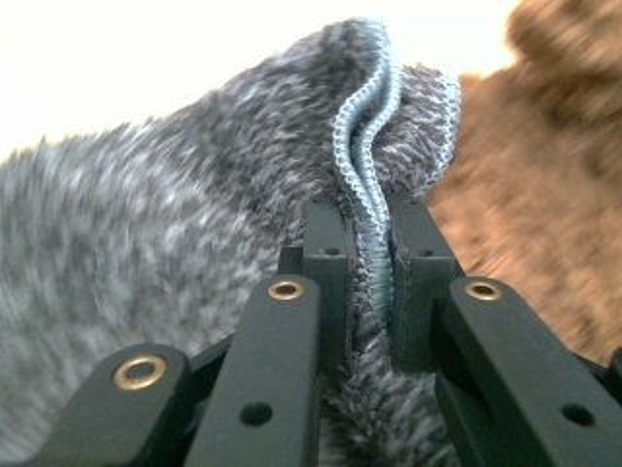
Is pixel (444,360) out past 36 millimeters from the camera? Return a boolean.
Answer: true
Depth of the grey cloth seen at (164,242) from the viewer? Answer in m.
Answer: 0.123 meters
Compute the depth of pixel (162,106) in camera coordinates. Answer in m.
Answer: 0.261 meters
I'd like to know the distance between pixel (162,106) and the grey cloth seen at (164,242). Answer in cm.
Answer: 16.7 centimeters
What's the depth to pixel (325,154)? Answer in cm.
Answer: 10.7 centimeters
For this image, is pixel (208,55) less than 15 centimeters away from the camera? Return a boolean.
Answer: false
